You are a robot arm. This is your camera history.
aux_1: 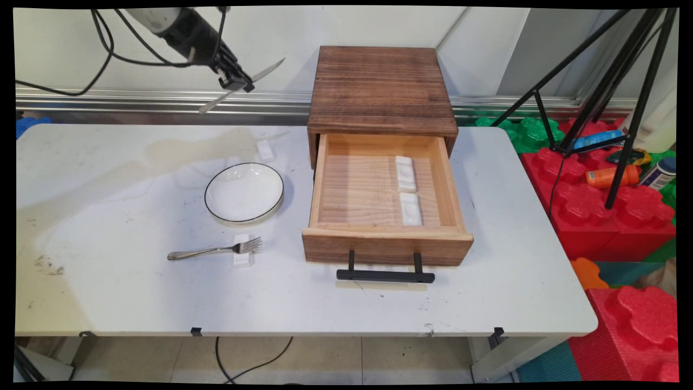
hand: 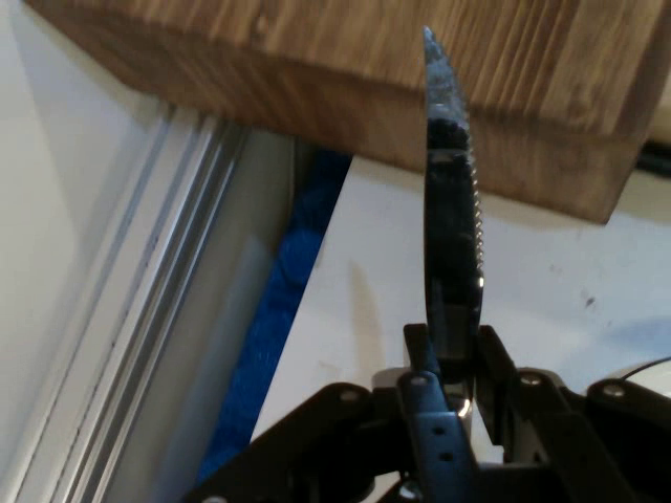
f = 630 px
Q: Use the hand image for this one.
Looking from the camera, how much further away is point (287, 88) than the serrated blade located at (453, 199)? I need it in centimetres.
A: Point (287, 88) is farther by 24cm.
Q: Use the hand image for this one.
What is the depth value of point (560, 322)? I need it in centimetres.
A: Estimated at 41cm.
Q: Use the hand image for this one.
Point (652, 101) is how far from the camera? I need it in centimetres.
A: It's 30cm away.
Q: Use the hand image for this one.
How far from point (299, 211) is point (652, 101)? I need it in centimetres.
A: 45cm
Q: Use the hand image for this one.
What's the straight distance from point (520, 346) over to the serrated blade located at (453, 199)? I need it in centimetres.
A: Roughly 27cm in a straight line.
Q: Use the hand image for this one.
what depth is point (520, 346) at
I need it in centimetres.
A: Roughly 41cm.
